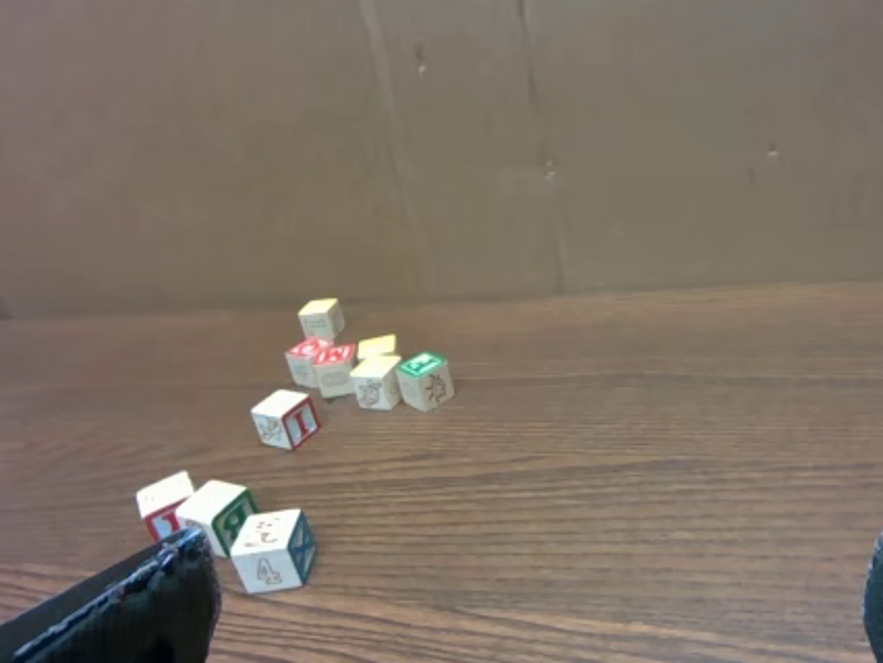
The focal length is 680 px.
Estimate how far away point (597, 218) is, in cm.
61.5
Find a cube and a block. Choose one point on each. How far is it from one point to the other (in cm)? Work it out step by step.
Cube: pixel (287, 419), depth ≈ 47.0 cm
Block: pixel (274, 552), depth ≈ 34.3 cm
Difference in the image plane ≈ 6.4 cm
Depth difference = 47.0 − 34.3 = 12.7 cm
Distance = √(difference in the image plane² + depth difference²) = √(6.4² + 12.7²) = 14.2 cm
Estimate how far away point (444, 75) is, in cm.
59.1
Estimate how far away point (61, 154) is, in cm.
75.3
